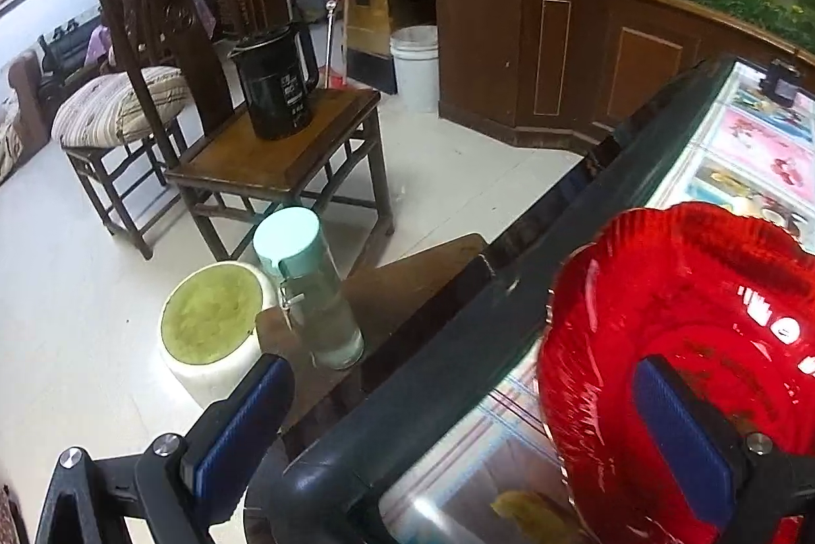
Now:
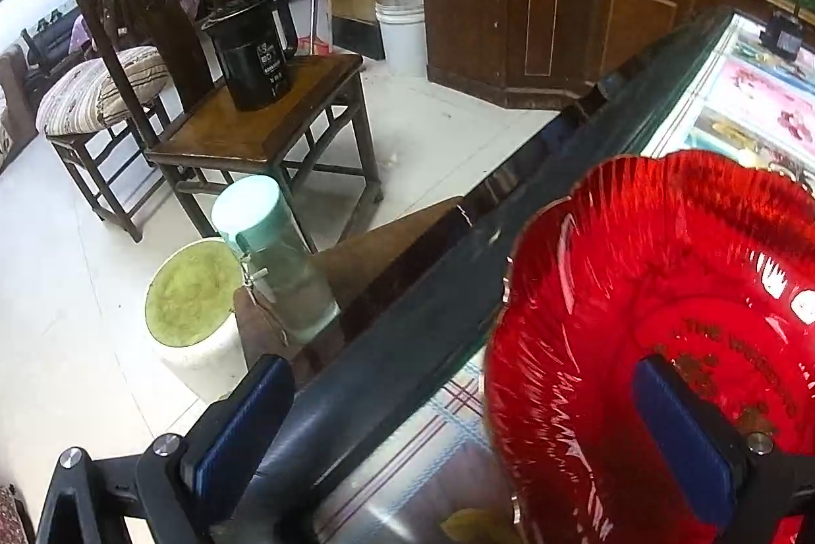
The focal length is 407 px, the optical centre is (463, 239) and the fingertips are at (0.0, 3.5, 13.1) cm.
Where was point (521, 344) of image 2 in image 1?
[559, 356]
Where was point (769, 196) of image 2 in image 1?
[757, 239]
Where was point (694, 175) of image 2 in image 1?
[693, 223]
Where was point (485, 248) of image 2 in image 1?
[503, 296]
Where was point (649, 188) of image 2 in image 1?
[656, 235]
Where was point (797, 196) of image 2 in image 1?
[782, 239]
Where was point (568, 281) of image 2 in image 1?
[593, 309]
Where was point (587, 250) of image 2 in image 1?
[607, 285]
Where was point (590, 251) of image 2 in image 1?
[609, 286]
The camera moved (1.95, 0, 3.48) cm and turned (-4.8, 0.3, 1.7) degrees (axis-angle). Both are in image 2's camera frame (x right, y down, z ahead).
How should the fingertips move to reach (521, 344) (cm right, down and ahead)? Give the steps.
In image 1: (559, 356)
Lens distortion: too large to triangulate
Depth ≈ 12.3 cm
Right of the camera = (x - centre x) * depth / focal length = (521 - 463) * 12.3 / 407 = 1.8 cm
Down from the camera = (y - centre y) * depth / focal length = (344 - 239) * 12.3 / 407 = 3.2 cm
From the fingertips = (right, down, depth) - fingertips = (1.8, 3.2, 12.3) - (0.0, 3.5, 13.1) = (1.8, -0.3, -0.8) cm
Is that point where the fingertips would close? yes
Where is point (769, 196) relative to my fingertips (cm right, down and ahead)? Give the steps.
In image 1: (757, 239)
Lens distortion: too large to triangulate
Depth ≈ 15.7 cm
Right of the camera ≈ 15.0 cm
Down from the camera ≈ -2.1 cm
From the fingertips = (right, down, depth) - fingertips = (15.0, -2.1, 15.7) - (0.0, 3.5, 13.1) = (15.0, -5.6, 2.6) cm
Is that point where the fingertips would close? no
